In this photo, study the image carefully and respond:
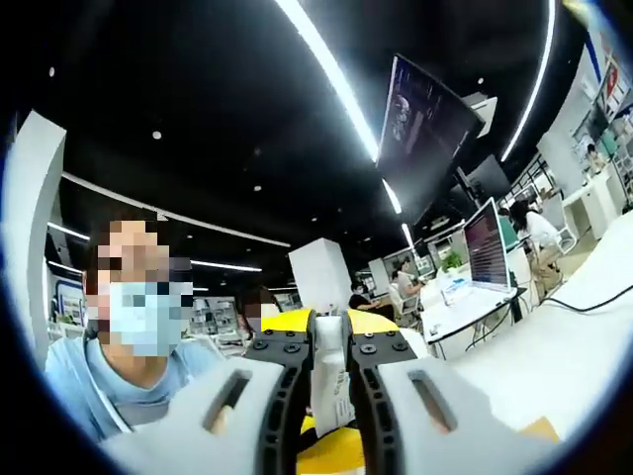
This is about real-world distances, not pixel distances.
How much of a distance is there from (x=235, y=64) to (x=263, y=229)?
11.108 ft

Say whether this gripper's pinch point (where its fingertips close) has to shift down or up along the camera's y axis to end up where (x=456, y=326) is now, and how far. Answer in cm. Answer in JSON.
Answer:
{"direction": "down", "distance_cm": 19.7}

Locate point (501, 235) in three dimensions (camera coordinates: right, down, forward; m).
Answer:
(0.436, 0.036, 0.383)

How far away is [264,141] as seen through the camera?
2.45m

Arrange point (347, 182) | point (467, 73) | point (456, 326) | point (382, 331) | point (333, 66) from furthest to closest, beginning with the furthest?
point (347, 182) > point (467, 73) > point (333, 66) > point (456, 326) > point (382, 331)

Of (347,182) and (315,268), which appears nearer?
(347,182)

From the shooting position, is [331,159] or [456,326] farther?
[331,159]

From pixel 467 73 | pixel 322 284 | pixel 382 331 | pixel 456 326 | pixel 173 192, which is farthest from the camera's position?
pixel 322 284

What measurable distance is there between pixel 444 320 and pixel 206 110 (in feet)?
8.35

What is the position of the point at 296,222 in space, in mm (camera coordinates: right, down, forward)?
(-646, 31, 4514)

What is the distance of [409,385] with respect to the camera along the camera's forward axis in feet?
0.15

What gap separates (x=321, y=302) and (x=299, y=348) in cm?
489.0

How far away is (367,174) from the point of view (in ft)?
11.83

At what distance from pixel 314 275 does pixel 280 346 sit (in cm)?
503.5

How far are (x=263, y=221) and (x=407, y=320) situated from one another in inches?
138.90

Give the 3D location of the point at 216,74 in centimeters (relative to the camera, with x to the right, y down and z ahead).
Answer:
(-106.8, -141.9, 145.6)

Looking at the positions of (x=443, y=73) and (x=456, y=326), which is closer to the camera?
(x=456, y=326)

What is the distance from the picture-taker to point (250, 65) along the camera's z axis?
151.2 centimetres

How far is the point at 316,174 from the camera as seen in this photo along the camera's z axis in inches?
130.98

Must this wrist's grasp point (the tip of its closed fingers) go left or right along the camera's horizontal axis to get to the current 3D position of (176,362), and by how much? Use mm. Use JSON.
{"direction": "left", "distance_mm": 286}

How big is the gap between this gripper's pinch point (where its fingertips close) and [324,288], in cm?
482.6

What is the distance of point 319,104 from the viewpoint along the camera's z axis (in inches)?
85.14

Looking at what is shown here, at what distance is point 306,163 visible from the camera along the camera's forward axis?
119.82 inches

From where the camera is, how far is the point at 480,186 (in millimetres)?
1538

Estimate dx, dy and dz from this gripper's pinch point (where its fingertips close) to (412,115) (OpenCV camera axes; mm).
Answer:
(269, -395, 445)

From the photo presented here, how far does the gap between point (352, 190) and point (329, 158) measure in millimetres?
1074

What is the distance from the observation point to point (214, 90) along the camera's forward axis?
5.250ft
